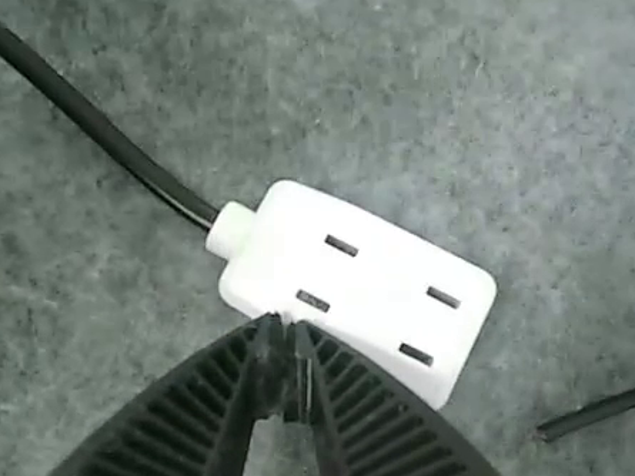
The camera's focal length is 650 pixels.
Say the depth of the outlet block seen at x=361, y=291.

It's roughly 134 millimeters from the lens.

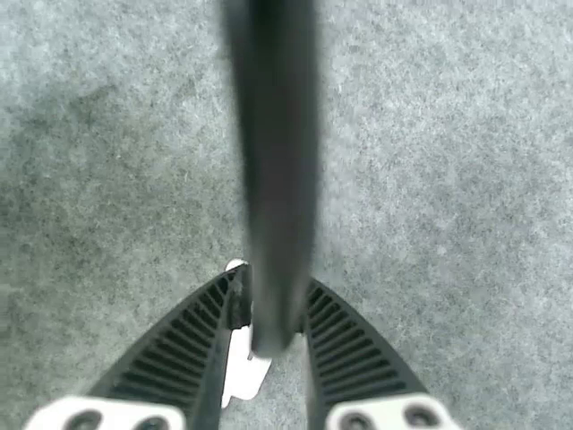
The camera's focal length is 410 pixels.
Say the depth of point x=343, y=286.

It's roughly 186 millimeters from the lens.

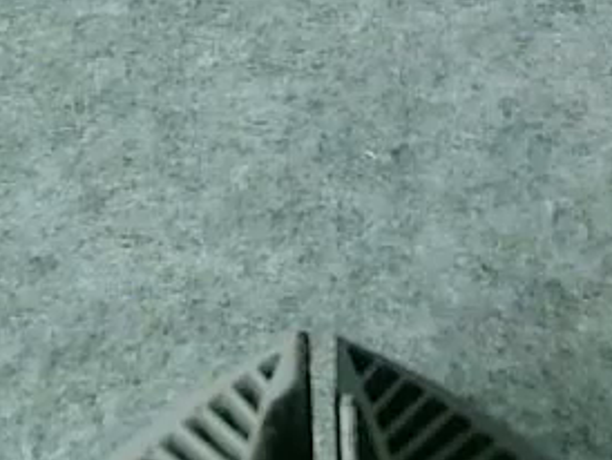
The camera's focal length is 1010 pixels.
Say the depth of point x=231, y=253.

It's roughly 216 millimeters from the lens.

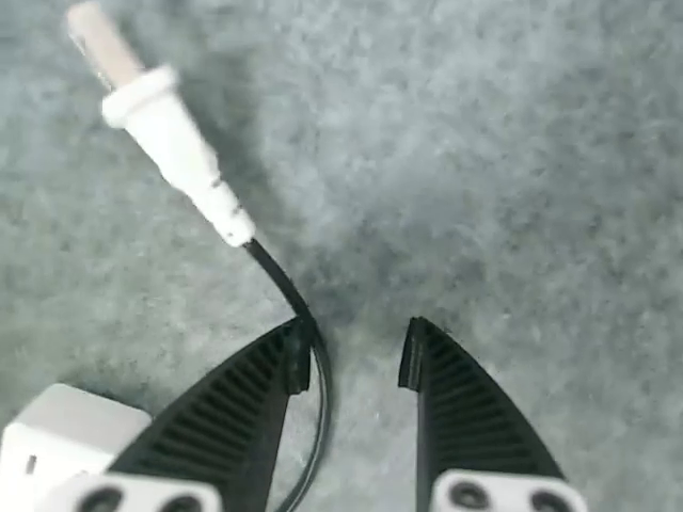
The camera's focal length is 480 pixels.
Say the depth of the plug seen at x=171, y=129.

It's roughly 107 millimeters from the lens.

